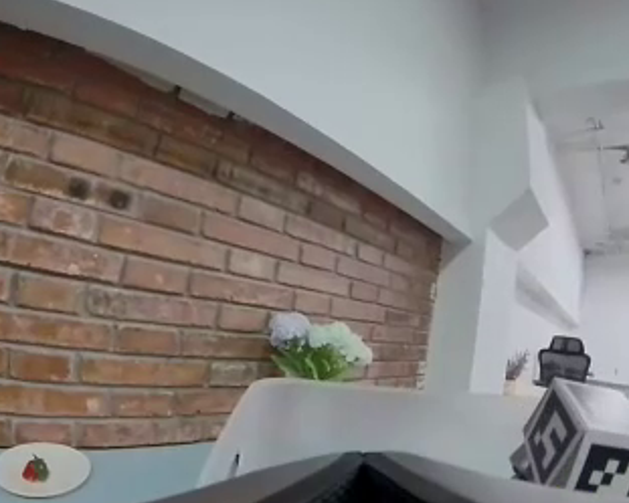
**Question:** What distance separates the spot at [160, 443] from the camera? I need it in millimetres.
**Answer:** 483 mm

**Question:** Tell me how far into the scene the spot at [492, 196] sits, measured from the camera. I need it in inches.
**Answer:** 40.8 in

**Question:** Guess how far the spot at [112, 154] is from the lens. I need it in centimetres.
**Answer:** 48.8 cm

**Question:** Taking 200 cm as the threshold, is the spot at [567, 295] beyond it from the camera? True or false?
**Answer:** True

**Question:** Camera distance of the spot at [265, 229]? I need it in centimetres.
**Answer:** 67.3 cm

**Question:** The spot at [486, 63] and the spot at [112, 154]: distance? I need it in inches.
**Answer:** 63.4 in

